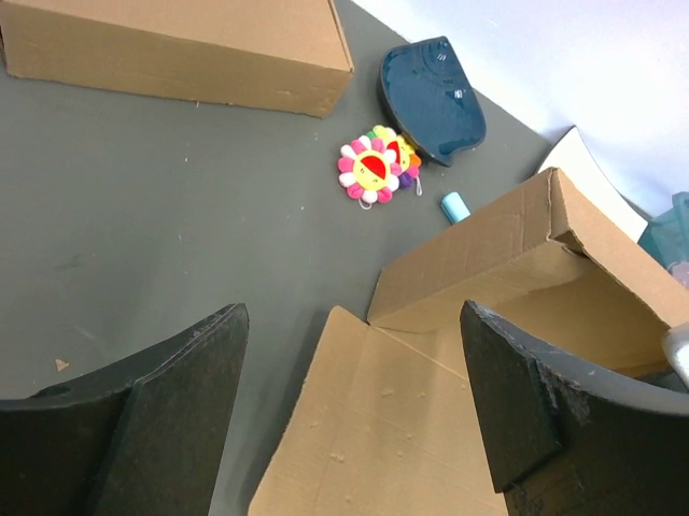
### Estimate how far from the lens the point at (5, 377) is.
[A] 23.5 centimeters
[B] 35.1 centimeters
A

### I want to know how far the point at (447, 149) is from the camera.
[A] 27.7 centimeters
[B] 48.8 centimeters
B

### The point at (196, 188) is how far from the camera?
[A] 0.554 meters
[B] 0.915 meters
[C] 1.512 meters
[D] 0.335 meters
D

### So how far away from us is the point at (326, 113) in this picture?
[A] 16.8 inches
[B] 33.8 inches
A

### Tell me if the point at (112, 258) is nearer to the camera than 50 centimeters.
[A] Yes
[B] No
A

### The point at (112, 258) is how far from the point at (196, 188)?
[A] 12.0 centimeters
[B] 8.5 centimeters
B

